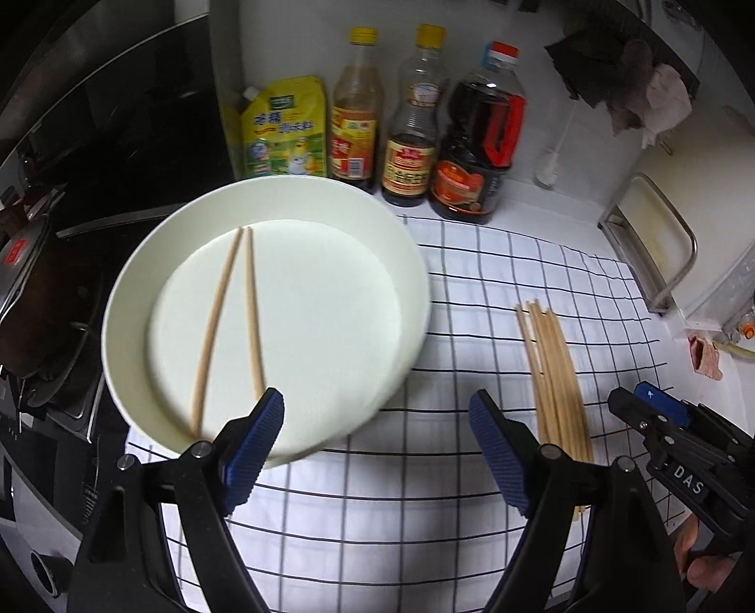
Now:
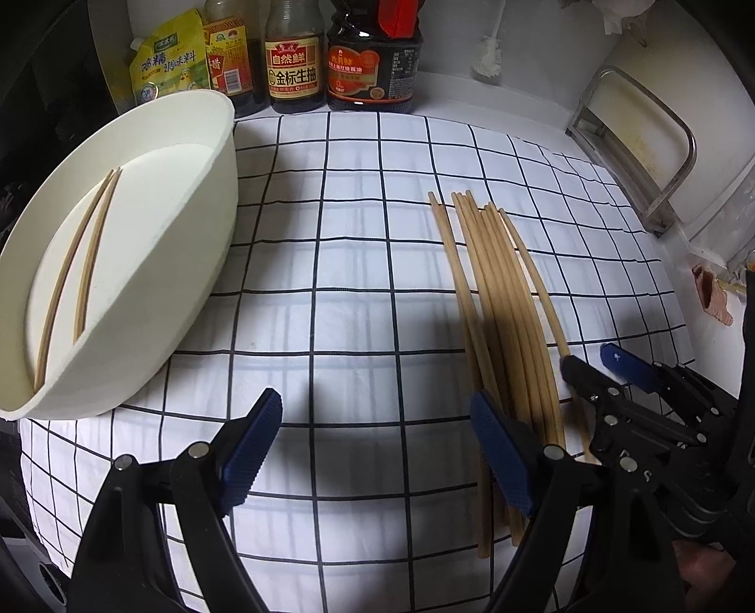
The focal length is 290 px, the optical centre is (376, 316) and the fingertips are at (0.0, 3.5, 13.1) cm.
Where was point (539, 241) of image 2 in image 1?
[577, 335]
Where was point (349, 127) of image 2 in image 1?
[457, 237]
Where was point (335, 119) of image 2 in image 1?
[448, 229]
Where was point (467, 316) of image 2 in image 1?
[539, 389]
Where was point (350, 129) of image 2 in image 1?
[458, 240]
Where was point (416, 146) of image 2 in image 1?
[503, 260]
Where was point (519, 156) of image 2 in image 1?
[567, 265]
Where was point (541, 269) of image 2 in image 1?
[577, 356]
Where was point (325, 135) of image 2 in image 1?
[441, 242]
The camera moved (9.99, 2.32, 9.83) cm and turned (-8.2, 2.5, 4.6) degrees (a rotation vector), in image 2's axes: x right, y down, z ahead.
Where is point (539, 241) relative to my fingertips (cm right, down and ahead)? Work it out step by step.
Match in image 1: (577, 335)
Lens distortion: too large to triangulate
Depth by eye ≈ 20.5 cm
Right of the camera ≈ 13.4 cm
Down from the camera ≈ -6.2 cm
Offset = (right, down, depth) − fingertips = (13.4, -6.2, 20.5) − (0.0, 3.5, 13.1) = (13.4, -9.7, 7.4) cm
Would closing now pinch that exact spot? no
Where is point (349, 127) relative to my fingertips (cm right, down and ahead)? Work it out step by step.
Match in image 1: (457, 237)
Lens distortion: too large to triangulate
Depth by eye ≈ 22.3 cm
Right of the camera ≈ -2.5 cm
Down from the camera ≈ -17.4 cm
Offset = (right, down, depth) − fingertips = (-2.5, -17.4, 22.3) − (0.0, 3.5, 13.1) = (-2.5, -20.9, 9.2) cm
Would closing now pinch that exact spot? no
